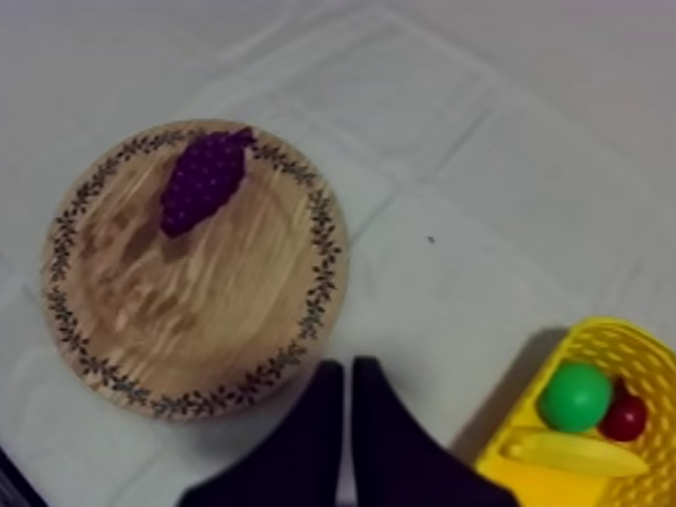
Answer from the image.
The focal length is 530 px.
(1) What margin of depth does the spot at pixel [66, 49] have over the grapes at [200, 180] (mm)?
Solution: 121 mm.
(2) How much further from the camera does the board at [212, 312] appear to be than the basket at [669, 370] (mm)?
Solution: The board at [212, 312] is 91 mm farther back.
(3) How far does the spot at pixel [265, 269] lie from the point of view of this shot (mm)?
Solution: Looks like 489 mm.
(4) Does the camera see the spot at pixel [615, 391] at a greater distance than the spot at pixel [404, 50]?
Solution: No.
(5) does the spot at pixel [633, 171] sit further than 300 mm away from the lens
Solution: Yes.
